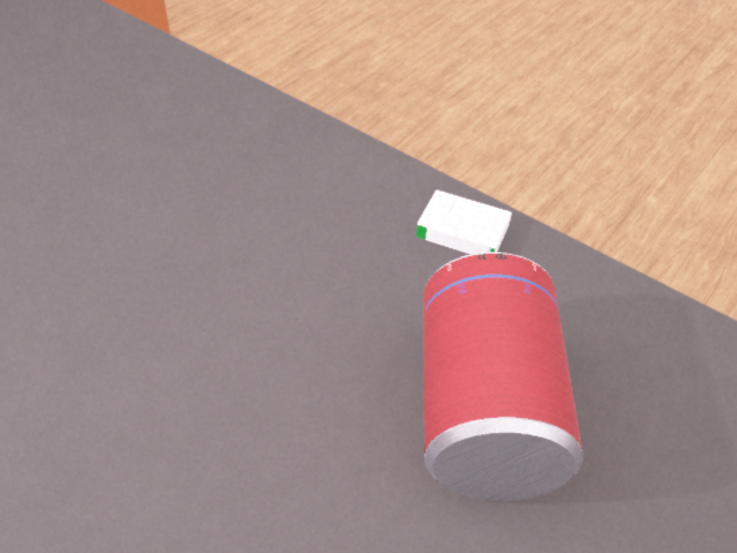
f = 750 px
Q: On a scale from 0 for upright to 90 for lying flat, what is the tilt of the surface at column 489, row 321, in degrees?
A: 79
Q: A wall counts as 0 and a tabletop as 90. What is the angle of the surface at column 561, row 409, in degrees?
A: 50
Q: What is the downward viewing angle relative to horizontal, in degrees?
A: 48
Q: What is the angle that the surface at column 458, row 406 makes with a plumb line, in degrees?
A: 51
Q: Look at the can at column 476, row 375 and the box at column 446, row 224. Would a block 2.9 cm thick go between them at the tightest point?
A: Yep.
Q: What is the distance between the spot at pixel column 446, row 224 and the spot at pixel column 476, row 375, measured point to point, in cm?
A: 17.0
